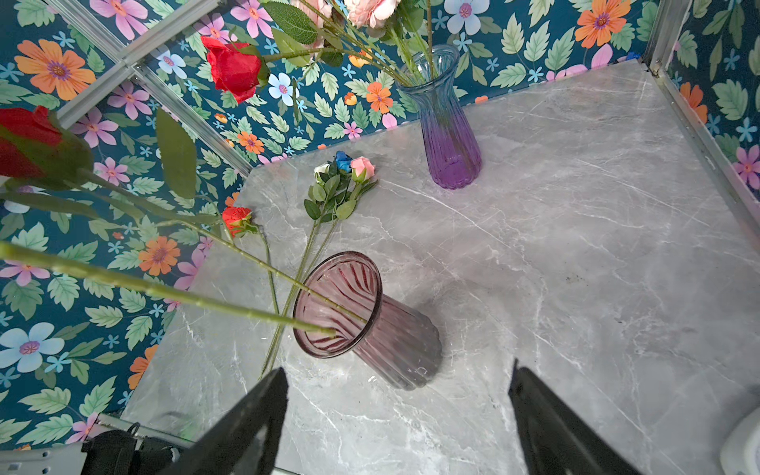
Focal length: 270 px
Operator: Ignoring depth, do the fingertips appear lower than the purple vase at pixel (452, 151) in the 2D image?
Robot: Yes.
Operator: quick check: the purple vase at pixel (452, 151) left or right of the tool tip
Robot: Hmm, right.
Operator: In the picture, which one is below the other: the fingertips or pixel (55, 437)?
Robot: Pixel (55, 437) appears below the fingertips in the picture.
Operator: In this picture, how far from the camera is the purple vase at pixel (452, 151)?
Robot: About 47.6 centimeters from the camera.
